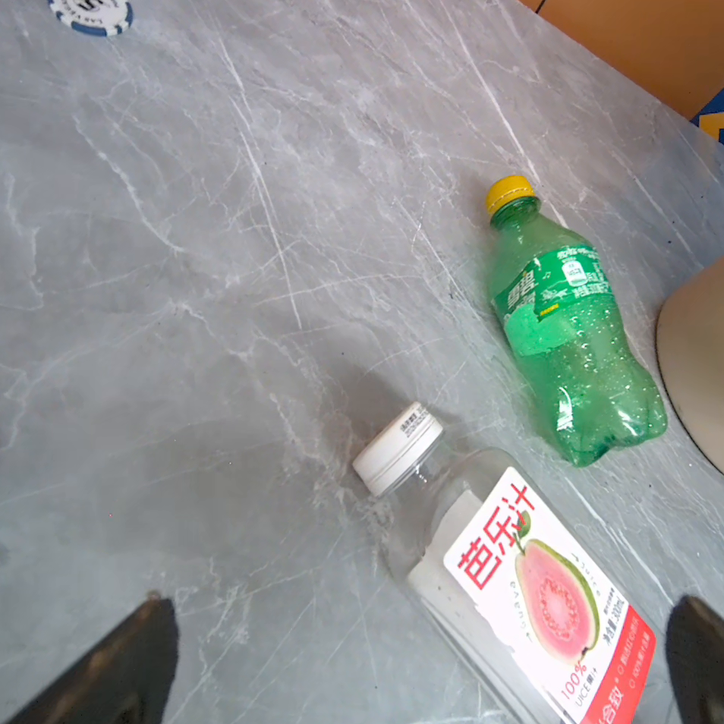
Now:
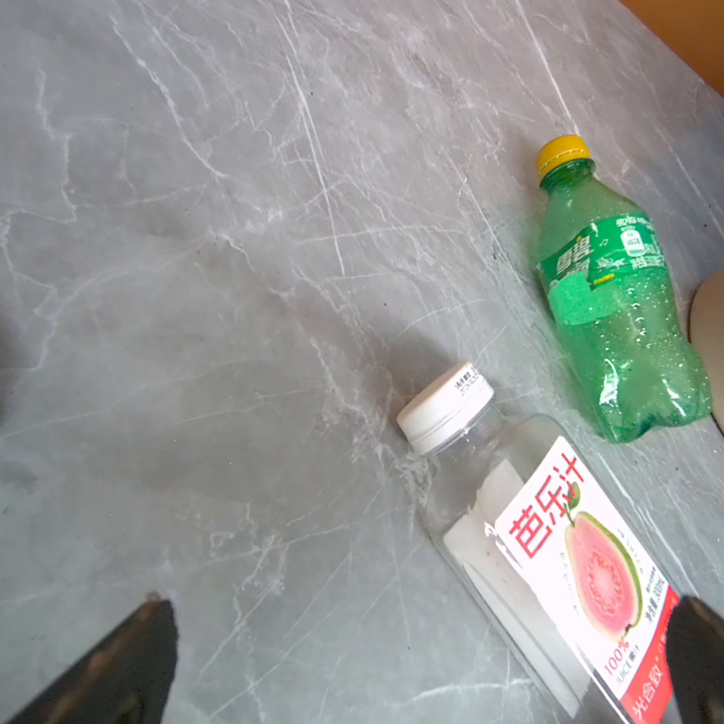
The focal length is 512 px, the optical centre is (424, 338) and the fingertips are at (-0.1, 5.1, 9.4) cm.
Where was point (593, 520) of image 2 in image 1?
[545, 547]
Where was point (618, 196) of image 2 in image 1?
[560, 229]
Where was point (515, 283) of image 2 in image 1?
[473, 319]
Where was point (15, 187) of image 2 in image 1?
out of view
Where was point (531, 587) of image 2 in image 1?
[484, 617]
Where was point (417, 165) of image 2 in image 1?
[370, 218]
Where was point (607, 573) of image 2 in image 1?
[561, 598]
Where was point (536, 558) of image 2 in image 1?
[486, 589]
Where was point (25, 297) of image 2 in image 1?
out of view
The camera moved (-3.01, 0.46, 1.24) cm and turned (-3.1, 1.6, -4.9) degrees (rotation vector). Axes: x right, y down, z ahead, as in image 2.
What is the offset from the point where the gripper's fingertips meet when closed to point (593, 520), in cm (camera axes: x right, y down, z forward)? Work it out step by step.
In image 1: (545, 547)
Lens distortion: small
Without the rotation = (545, 547) rotated by (3.1, -1.6, 4.9) degrees = (511, 523)
Parallax in x = 511 − 593 = -82 px
Pixels from centre = 511 − 424 = 87 px
Depth = (focal length × move right − pixels from centre × move ahead) / parallax = (512 × (-3.01) − 87 × 1.24) / (-82) = (-1541.12 − 107.88) / (-82) = -1649 / (-82) = 20.1 cm
Right of the camera ≈ 6.7 cm
Down from the camera ≈ 6.7 cm
From the fingertips = (right, down, depth) − fingertips = (6.7, 6.7, 20.1) − (-0.1, 5.1, 9.4) = (6.8, 1.6, 10.7) cm
If I closed now, would that point be between the fingertips? no
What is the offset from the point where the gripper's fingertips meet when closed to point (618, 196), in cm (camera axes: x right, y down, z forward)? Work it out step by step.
In image 1: (560, 229)
Lens distortion: small
Without the rotation = (560, 229) rotated by (3.1, -1.6, 4.9) degrees = (556, 212)
Parallax in x = 556 − 618 = -62 px
Pixels from centre = 556 − 424 = 132 px
Depth = (focal length × move right − pixels from centre × move ahead) / parallax = (512 × (-3.01) − 132 × 1.24) / (-62) = (-1541.12 − 163.68) / (-62) = -1704.8 / (-62) = 27.5 cm
Right of the camera ≈ 10.4 cm
Down from the camera ≈ -7.1 cm
From the fingertips = (right, down, depth) − fingertips = (10.4, -7.1, 27.5) − (-0.1, 5.1, 9.4) = (10.5, -12.2, 18.1) cm
If I closed now, would that point be between the fingertips? no
